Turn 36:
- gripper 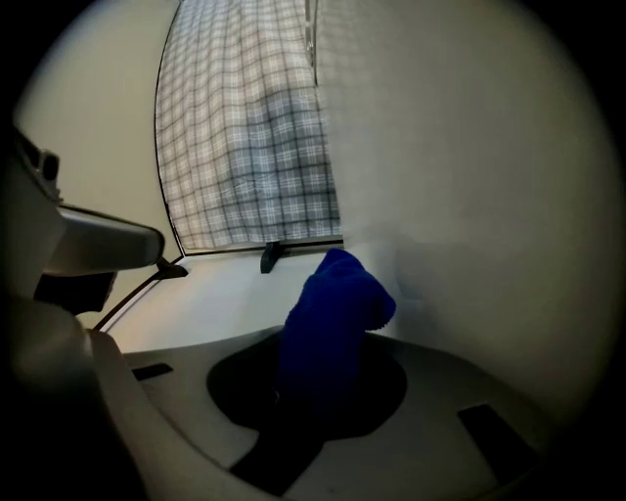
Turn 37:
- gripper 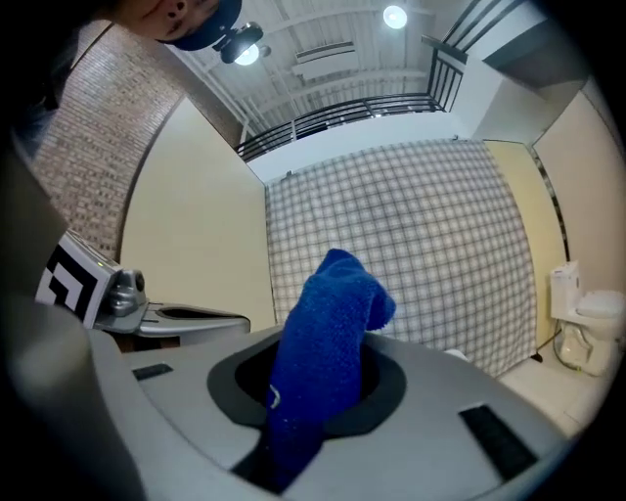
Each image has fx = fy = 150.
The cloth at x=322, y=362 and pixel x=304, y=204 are ninety-five centimetres apart.
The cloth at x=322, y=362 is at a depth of seven centimetres.
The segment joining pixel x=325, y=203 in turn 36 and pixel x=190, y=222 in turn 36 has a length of forty-nine centimetres.
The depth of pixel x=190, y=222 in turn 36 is forty-four centimetres.
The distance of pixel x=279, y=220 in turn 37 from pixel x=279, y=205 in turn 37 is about eleven centimetres.
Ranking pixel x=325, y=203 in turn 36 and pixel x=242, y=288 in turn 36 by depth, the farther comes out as pixel x=325, y=203 in turn 36.
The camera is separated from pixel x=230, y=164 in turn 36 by thirty-six centimetres.
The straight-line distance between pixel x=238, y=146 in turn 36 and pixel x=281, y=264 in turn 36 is thirty-six centimetres.
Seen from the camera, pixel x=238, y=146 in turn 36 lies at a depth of thirty-four centimetres.
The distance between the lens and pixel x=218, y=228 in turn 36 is forty-four centimetres.
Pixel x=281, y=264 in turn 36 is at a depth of forty-one centimetres.
